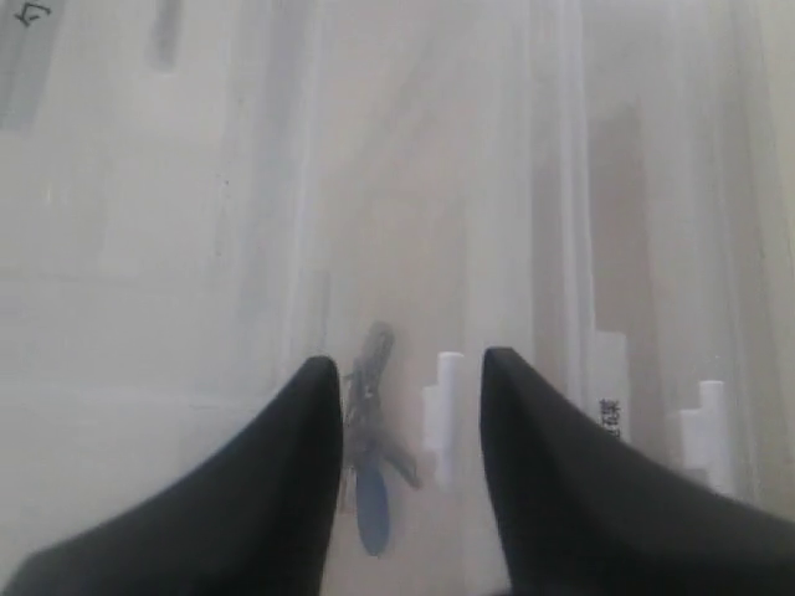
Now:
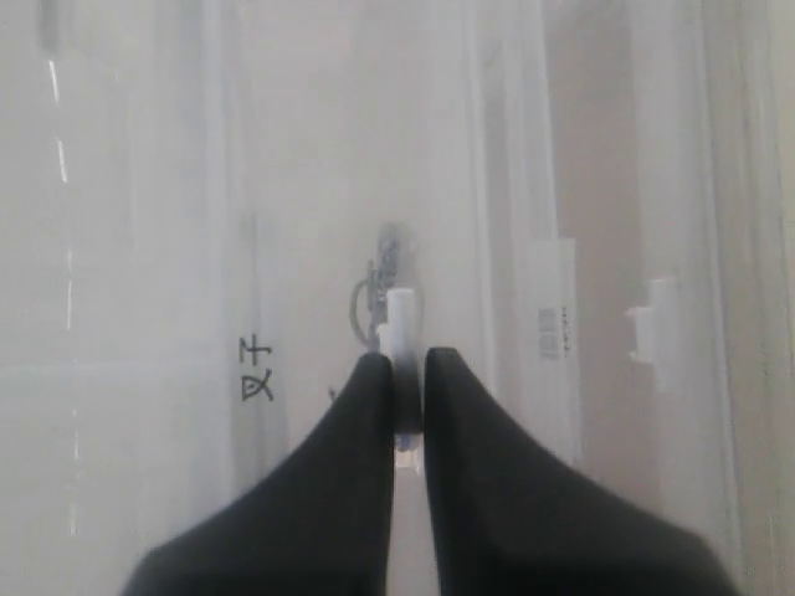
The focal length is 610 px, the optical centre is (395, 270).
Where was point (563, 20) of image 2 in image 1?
[586, 181]
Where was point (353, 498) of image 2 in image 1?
on the gripper
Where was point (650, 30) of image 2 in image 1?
[656, 201]
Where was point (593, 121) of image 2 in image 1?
[607, 271]
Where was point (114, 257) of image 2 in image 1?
[159, 342]
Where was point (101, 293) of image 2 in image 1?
[138, 378]
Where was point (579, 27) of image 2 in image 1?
[599, 189]
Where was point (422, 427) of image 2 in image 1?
on the gripper
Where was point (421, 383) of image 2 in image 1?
on the gripper
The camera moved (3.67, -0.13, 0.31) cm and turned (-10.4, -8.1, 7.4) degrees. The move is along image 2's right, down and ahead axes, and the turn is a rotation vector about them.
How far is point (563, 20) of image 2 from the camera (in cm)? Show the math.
In image 1: (586, 181)
Lens distortion: small
With the camera's turn undone = (586, 181) rotated by (10.4, 8.1, -7.4) degrees = (676, 22)
Parallax in x = 676 - 563 = 113 px
Pixels from centre = 676 - 395 = 281 px
Depth = (focal length × move right - pixels from centre × move ahead) / parallax = (610 × 3.67 - 281 × 0.31) / 113 = (2238.7 - 87.11) / 113 = 2151.59 / 113 = 19.0 cm
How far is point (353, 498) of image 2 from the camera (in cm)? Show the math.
In image 1: it moves with the camera, so can't triangulate
Depth ≈ 7.0 cm
